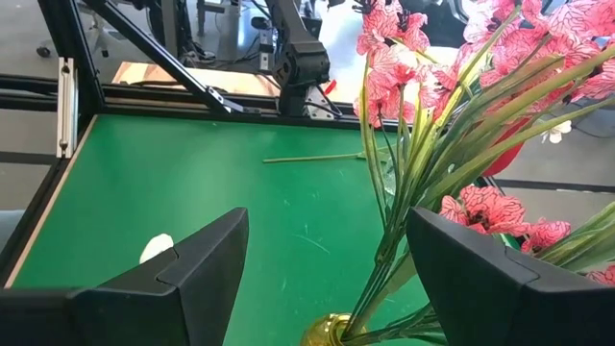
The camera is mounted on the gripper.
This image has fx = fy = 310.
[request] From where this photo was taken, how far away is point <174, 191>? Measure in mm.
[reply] 463mm
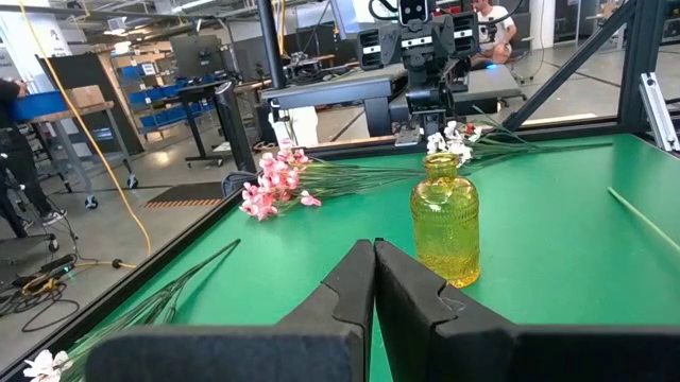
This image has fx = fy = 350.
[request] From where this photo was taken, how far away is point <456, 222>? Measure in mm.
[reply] 310mm
